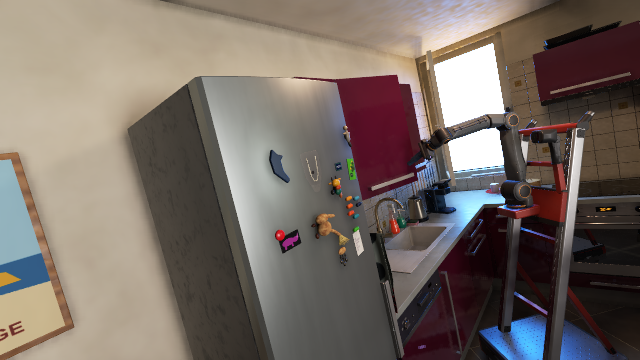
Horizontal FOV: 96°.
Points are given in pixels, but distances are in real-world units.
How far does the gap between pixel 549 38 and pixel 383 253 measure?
2750 millimetres

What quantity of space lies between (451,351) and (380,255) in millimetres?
1099

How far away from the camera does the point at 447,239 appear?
6.801 ft

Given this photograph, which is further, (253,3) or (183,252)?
(253,3)

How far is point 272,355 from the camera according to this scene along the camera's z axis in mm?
807

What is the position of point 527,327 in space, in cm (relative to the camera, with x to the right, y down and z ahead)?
(145.2, 103.3, 203.7)

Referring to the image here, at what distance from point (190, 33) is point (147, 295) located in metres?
1.177

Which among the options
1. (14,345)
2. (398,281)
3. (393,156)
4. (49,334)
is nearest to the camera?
(14,345)

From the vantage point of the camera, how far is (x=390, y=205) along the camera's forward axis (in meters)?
2.399

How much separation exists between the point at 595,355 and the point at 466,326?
0.684m

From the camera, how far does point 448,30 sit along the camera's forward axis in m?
2.645

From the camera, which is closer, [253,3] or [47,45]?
[47,45]

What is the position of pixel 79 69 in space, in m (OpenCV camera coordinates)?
(-0.872, -0.401, 1.055)

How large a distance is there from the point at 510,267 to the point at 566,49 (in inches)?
70.31

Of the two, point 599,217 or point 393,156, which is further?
point 599,217

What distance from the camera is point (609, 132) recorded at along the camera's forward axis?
249.7cm

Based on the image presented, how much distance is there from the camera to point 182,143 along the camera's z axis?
0.856m

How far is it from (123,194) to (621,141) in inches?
141.33

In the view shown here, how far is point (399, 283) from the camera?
1614 mm

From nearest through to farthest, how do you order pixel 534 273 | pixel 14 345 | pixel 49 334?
pixel 14 345, pixel 49 334, pixel 534 273

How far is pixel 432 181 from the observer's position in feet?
10.580

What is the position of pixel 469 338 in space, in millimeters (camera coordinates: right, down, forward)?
(1156, 1226, 2250)

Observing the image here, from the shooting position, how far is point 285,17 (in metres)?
1.711
